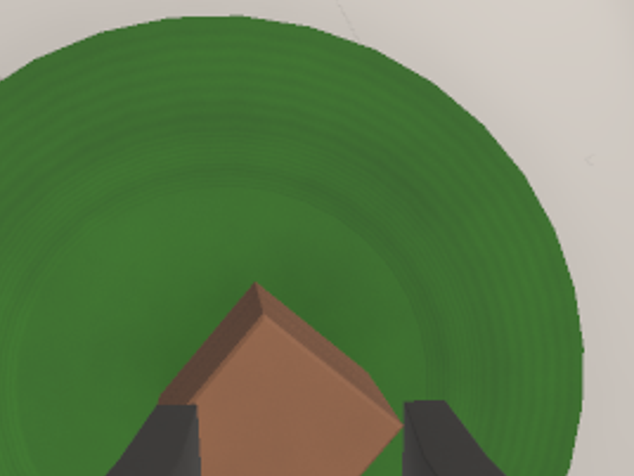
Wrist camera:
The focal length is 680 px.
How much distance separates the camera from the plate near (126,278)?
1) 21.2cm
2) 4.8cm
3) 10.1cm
1
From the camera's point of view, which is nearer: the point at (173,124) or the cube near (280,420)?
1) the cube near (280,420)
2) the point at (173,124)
1
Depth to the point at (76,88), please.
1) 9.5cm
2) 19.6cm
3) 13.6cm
2
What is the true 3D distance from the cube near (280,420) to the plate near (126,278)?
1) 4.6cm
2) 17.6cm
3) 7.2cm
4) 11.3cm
3
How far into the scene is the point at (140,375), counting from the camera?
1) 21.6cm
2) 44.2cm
1
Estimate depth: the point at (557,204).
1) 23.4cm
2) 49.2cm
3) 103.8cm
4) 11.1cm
1
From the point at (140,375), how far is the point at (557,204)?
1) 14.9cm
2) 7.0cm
1
